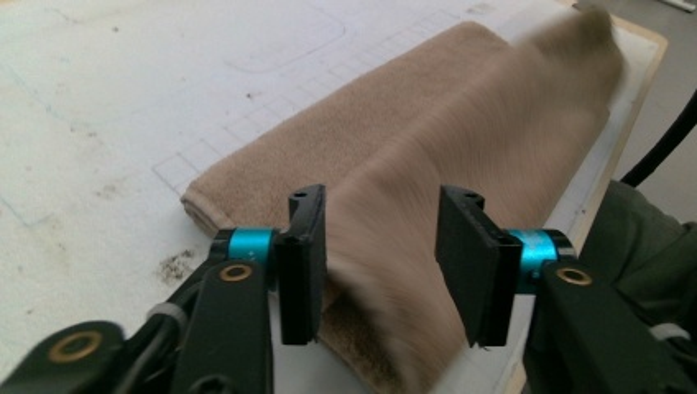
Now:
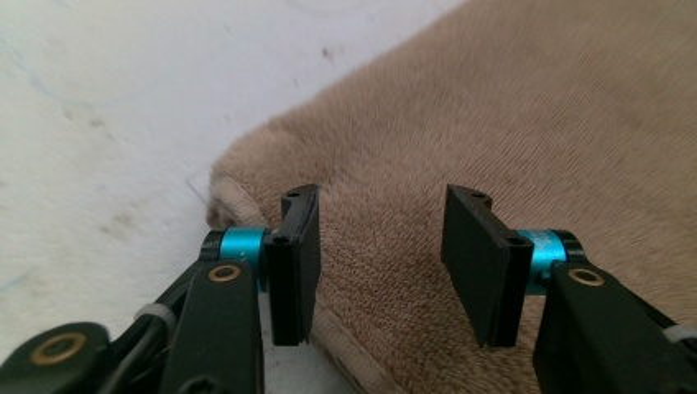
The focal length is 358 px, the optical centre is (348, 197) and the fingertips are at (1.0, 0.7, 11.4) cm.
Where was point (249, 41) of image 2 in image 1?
[198, 88]
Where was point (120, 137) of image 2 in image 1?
[108, 143]
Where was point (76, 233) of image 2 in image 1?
[79, 196]
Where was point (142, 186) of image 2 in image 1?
[122, 170]
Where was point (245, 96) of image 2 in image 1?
[193, 120]
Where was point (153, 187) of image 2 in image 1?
[130, 171]
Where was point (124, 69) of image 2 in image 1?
[111, 103]
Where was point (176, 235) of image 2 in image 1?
[144, 197]
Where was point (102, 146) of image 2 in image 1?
[96, 148]
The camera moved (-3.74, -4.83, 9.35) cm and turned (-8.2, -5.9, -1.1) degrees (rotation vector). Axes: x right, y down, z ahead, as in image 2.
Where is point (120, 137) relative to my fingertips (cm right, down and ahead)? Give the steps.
In image 1: (108, 143)
Lens distortion: small
Corrected for the turn = (108, 143) rotated by (8.2, 5.9, 1.1) degrees = (153, 90)
Disparity in y = 90 - 137 = -47 px
Pixels from centre = 90 - 197 = -107 px
Depth = (focal length * move down - pixels from centre * move ahead) / disparity = (358 * (-4.83) - (-107) * 9.35) / (-47) = (-1729.14 - (-1000.45)) / (-47) = -728.69 / (-47) = 15.5 cm
Right of the camera = (x - centre x) * depth / focal length = (120 - 348) * 15.5 / 358 = -9.9 cm
Down from the camera = (y - centre y) * depth / focal length = (137 - 197) * 15.5 / 358 = -2.6 cm
From the fingertips = (right, down, depth) - fingertips = (-9.9, -2.6, 15.5) - (1.0, 0.7, 11.4) = (-10.9, -3.3, 4.1) cm
Would the fingertips close on that exact spot? no
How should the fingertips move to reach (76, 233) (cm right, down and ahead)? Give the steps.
In image 1: (79, 196)
Lens distortion: small
Corrected for the turn = (79, 196) rotated by (8.2, 5.9, 1.1) degrees = (131, 142)
Disparity in y = 142 - 233 = -91 px
Pixels from centre = 142 - 197 = -55 px
Depth = (focal length * move down - pixels from centre * move ahead) / disparity = (358 * (-4.83) - (-55) * 9.35) / (-91) = (-1729.14 - (-514.25)) / (-91) = -1214.89 / (-91) = 13.4 cm
Right of the camera = (x - centre x) * depth / focal length = (76 - 348) * 13.4 / 358 = -10.2 cm
Down from the camera = (y - centre y) * depth / focal length = (233 - 197) * 13.4 / 358 = 1.3 cm
From the fingertips = (right, down, depth) - fingertips = (-10.2, 1.3, 13.4) - (1.0, 0.7, 11.4) = (-11.2, 0.6, 2.0) cm
Would the fingertips close on that exact spot? no
